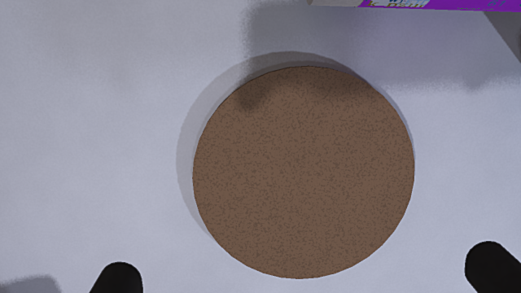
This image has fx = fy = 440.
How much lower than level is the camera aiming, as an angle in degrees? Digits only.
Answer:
76
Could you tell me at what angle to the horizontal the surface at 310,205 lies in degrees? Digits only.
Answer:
0
